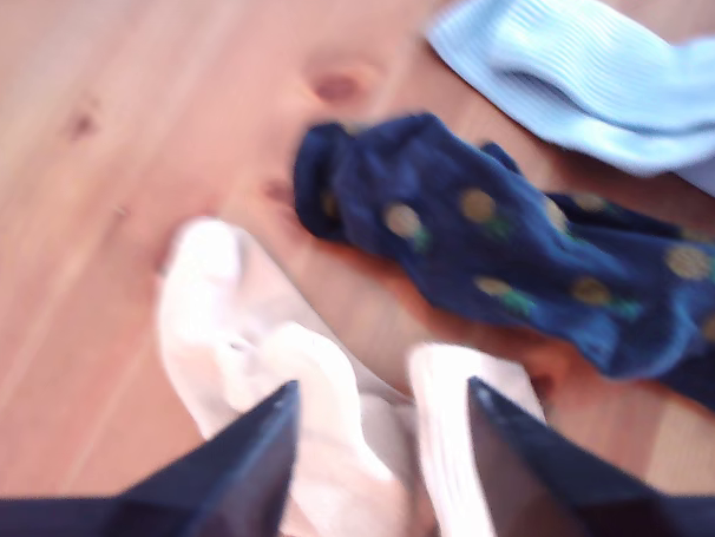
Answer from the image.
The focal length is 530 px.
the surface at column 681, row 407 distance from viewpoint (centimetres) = 23.9
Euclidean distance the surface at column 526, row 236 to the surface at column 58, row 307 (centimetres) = 22.1
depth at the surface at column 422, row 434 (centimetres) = 19.3
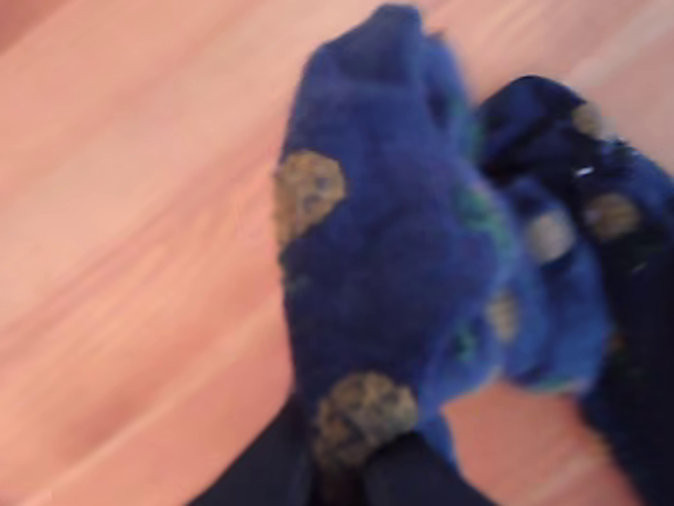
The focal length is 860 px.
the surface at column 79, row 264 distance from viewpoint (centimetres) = 30.8
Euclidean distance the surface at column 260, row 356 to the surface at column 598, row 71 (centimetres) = 14.7
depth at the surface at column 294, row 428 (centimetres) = 11.3
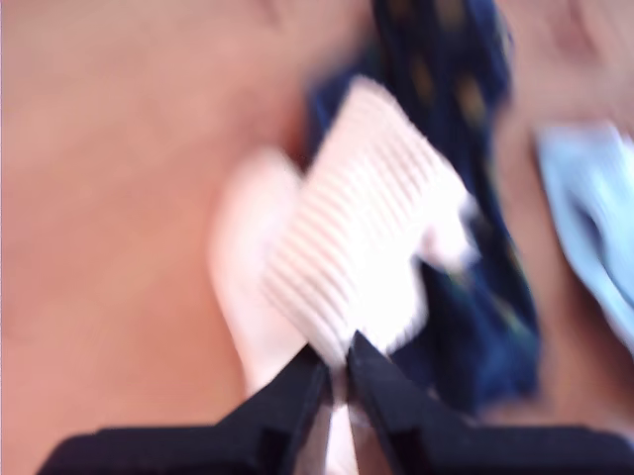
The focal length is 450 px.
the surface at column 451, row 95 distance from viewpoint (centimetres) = 26.6
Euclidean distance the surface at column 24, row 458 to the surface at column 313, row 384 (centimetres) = 17.9
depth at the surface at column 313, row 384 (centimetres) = 9.6
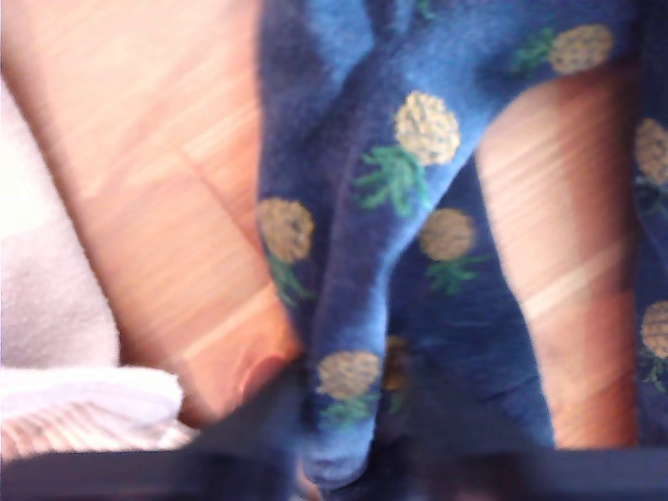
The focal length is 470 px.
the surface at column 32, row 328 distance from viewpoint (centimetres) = 9.9
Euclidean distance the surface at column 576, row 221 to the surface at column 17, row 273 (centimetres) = 14.2
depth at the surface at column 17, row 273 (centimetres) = 9.7
